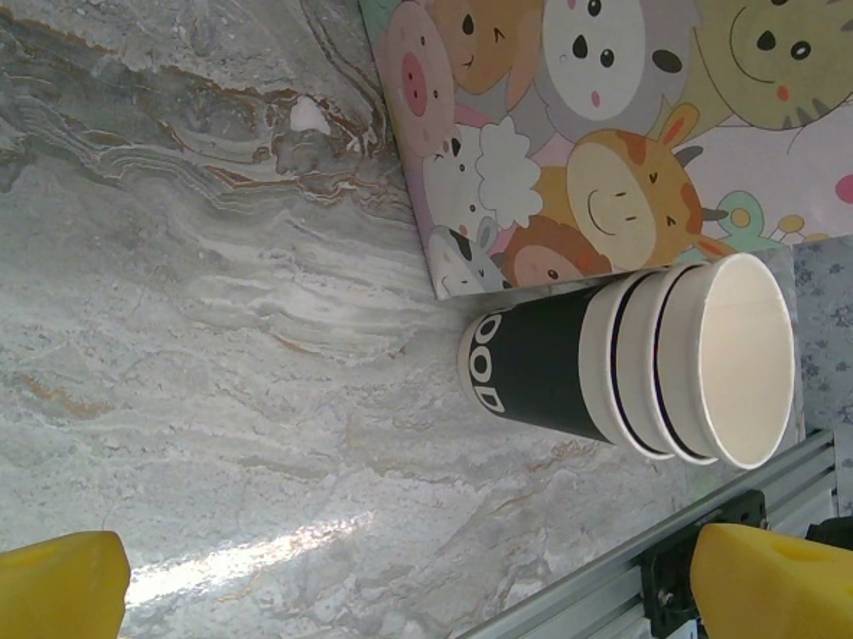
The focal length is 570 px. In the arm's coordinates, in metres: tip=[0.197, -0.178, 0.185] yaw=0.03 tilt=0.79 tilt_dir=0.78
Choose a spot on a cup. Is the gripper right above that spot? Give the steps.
Cup: at (726, 345)
Going straight down, the gripper lands at: (158, 452)
Error right in the picture ≈ 0.200 m
Error up in the picture ≈ 0.044 m
Picture right, in the arm's axes = (cos(yaw), sin(yaw)) = (cos(0.03), sin(0.03)) = (1.000, 0.030)
Picture up, in the arm's axes = (-sin(yaw), cos(yaw)) = (-0.030, 1.000)
Move = error right · picture right + error up · picture up = 0.200 · (1.000, 0.030) + 0.044 · (-0.030, 1.000) = (0.199, 0.050) m
New position = tip + move = (0.197, -0.178) + (0.199, 0.050) = (0.396, -0.128) m
Distance to move = √(0.199² + 0.050²) = 0.205 m
Lined up (within 0.02 m)? 0.205 ≥ 0.02, so no
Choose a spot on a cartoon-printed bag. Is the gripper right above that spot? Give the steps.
Cartoon-printed bag: at (585, 137)
Going straight down, the gripper lands at: (158, 452)
Error right in the picture ≈ 0.116 m
Error up in the picture ≈ 0.117 m
Picture right, in the arm's axes = (cos(yaw), sin(yaw)) = (cos(0.03), sin(0.03)) = (1.000, 0.030)
Picture up, in the arm's axes = (-sin(yaw), cos(yaw)) = (-0.030, 1.000)
Move = error right · picture right + error up · picture up = 0.116 · (1.000, 0.030) + 0.117 · (-0.030, 1.000) = (0.112, 0.120) m
New position = tip + move = (0.197, -0.178) + (0.112, 0.120) = (0.309, -0.058) m
Distance to move = √(0.112² + 0.120²) = 0.164 m
Lined up (within 0.02 m)? 0.164 ≥ 0.02, so no
